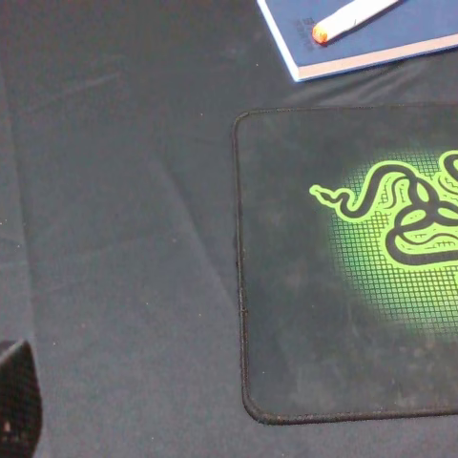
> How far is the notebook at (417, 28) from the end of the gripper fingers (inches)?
17.7
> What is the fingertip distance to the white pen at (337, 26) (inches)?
16.4
